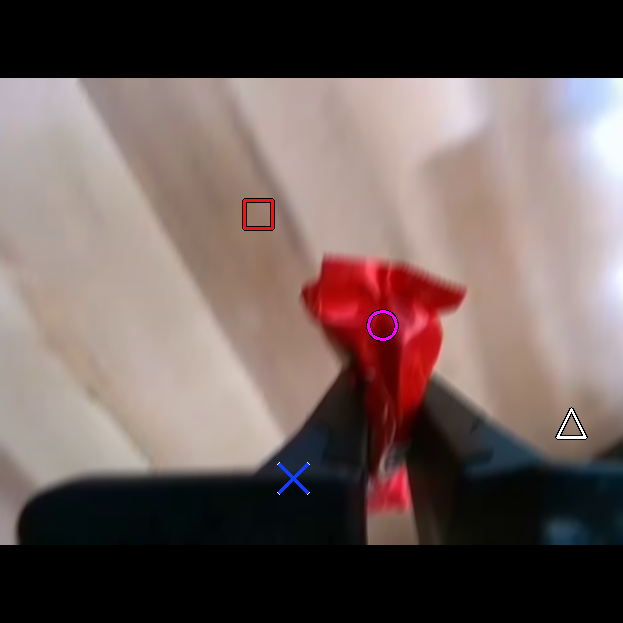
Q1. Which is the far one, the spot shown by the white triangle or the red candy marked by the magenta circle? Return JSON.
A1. {"answer": "spot shown by the white triangle"}

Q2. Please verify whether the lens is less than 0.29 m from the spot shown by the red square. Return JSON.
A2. {"answer": true}

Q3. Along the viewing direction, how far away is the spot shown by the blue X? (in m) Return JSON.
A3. {"answer_m": 0.035}

